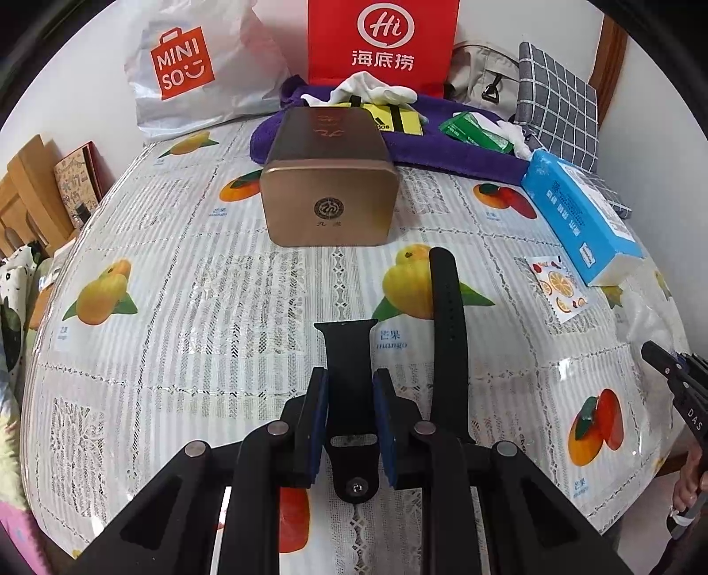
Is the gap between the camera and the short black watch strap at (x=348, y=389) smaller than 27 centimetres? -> Yes.
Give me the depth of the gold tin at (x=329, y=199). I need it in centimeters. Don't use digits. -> Fifteen centimetres.
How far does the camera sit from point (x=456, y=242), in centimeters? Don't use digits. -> Twenty centimetres.
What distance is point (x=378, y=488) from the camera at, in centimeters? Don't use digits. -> Ten centimetres.
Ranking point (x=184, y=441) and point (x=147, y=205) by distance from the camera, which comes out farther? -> Point (x=147, y=205).
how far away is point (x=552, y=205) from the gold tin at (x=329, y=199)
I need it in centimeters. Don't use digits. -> Twenty-five centimetres.
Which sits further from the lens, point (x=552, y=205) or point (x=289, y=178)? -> Point (x=552, y=205).
